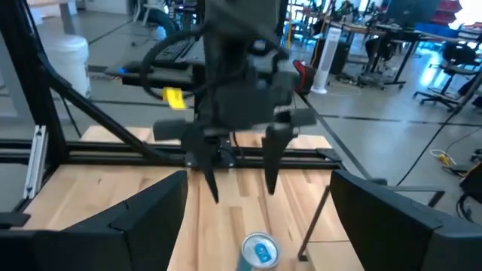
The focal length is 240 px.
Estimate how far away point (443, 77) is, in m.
4.17
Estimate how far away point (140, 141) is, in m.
0.58
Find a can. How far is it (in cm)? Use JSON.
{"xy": [260, 253], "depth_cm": 31.3}
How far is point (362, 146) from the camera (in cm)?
253.2
